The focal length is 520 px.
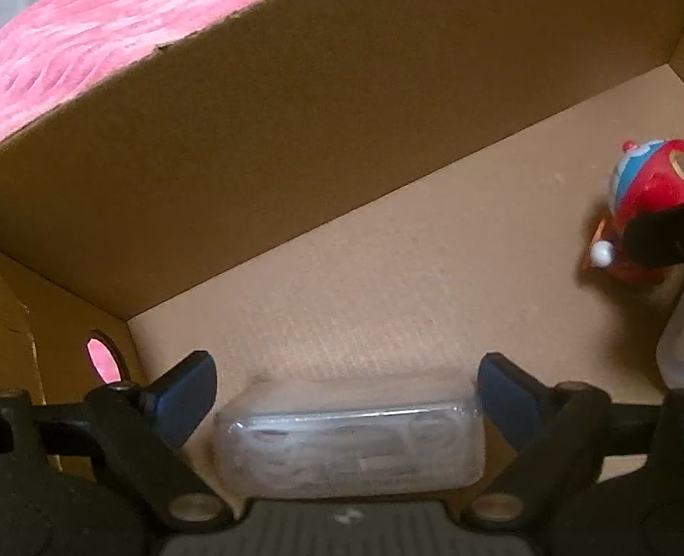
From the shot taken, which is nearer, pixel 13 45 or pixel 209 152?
pixel 209 152

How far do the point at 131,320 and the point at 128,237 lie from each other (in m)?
0.070

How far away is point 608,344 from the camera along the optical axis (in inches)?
7.78

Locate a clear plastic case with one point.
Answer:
(348, 443)

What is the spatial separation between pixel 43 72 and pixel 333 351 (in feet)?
0.959

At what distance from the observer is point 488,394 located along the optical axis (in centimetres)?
13.3

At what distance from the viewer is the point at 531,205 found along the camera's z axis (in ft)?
0.729

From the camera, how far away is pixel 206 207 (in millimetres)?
181

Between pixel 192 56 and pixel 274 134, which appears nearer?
pixel 192 56

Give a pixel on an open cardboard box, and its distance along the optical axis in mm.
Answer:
(291, 72), 141 mm

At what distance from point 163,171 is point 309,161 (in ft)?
0.181

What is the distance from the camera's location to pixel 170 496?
66 millimetres

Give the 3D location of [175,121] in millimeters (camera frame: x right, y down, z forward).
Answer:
(-48, -44, 138)

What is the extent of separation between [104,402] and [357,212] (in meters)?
0.160

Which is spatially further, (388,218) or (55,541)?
(388,218)

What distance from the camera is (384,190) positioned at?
0.747 ft

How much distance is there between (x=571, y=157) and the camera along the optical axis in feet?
0.744

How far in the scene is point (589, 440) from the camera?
0.077 m

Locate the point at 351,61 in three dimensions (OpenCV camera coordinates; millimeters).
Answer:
(3, -66, 147)
